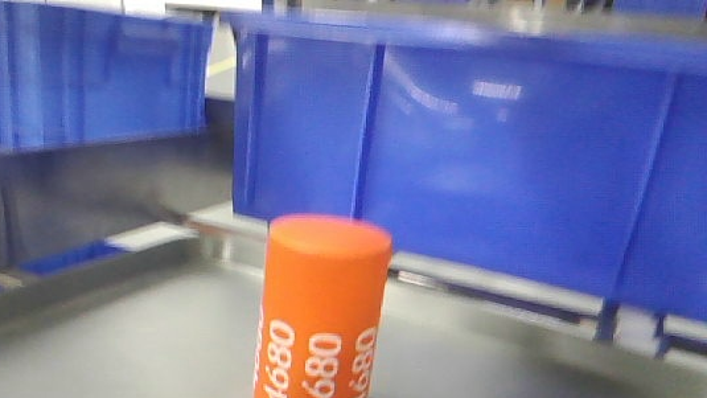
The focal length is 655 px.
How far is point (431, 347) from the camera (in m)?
0.37
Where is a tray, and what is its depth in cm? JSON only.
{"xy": [126, 384], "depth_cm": 29.4}
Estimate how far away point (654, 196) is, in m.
0.44
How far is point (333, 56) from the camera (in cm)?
50.4
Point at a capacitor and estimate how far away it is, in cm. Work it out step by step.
Position in the image: (320, 330)
Endpoints: (260, 323), (376, 342)
Size in the image = √((376 - 260)² + (342 - 323)²) = 118 px
Real size ≈ 4.6 cm
Distance from the camera = focal length × real size / size in the image = 655 × 4.6 / 118 = 25.5 cm
